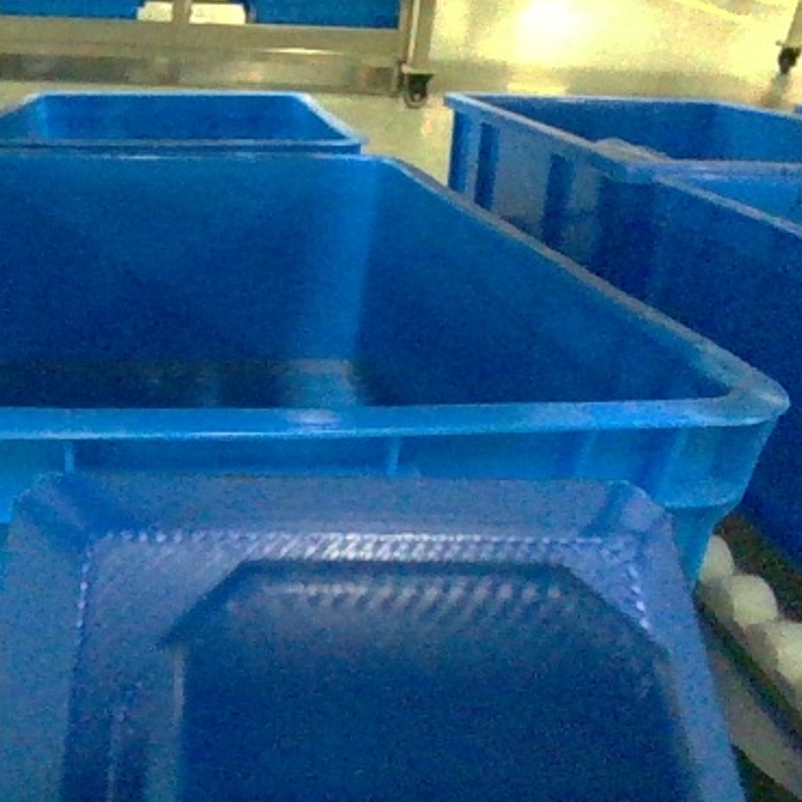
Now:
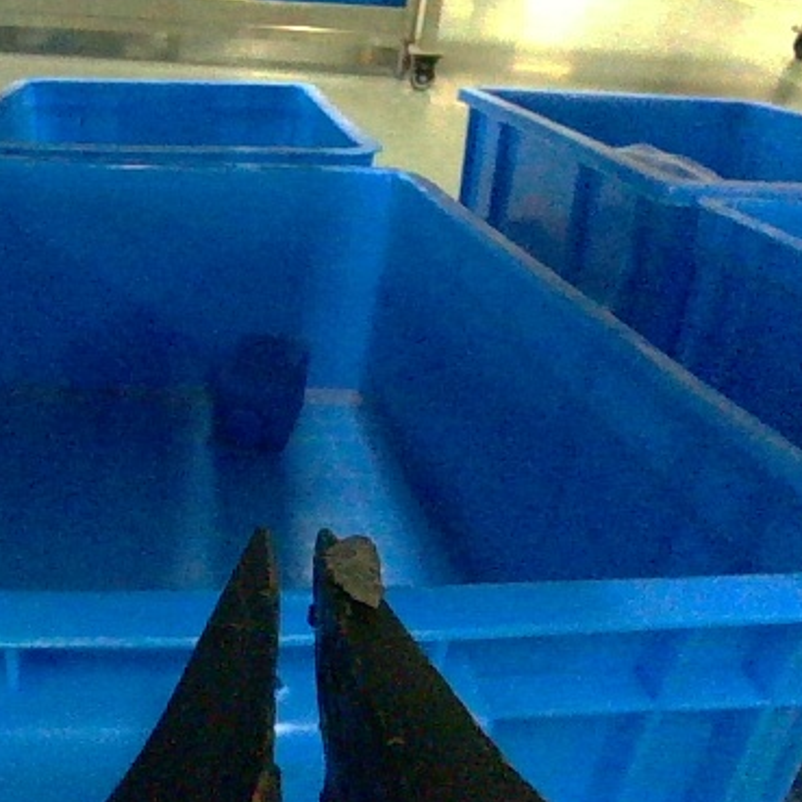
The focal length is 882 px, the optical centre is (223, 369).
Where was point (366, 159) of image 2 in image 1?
[354, 149]
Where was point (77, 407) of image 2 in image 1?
[94, 377]
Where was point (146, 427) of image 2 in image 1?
[158, 392]
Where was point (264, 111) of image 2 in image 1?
[262, 118]
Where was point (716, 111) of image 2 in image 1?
[687, 112]
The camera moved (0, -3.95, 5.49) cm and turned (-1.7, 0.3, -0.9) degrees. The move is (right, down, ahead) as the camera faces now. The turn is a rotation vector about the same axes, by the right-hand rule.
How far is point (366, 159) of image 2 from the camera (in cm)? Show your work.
In image 1: (354, 149)
Lens distortion: small
Without the rotation = (354, 149) rotated by (1.7, -0.3, 0.9) degrees = (354, 123)
Disparity in y = 123 - 159 = -36 px
Pixels from centre = 123 - 369 = -246 px
Depth = (focal length × move down - pixels from centre × move ahead) / disparity = (882 × (-3.95) - (-246) × 5.49) / (-36) = (-3483.9 - (-1350.54)) / (-36) = -2133.36 / (-36) = 59.3 cm
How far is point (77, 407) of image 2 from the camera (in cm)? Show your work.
In image 1: (94, 377)
Lens distortion: small
Without the rotation = (94, 377) rotated by (1.7, -0.3, 0.9) degrees = (89, 349)
Disparity in y = 349 - 407 = -58 px
Pixels from centre = 349 - 369 = -20 px
Depth = (focal length × move down - pixels from centre × move ahead) / disparity = (882 × (-3.95) - (-20) × 5.49) / (-58) = (-3483.9 - (-109.8)) / (-58) = -3374.1 / (-58) = 58.2 cm
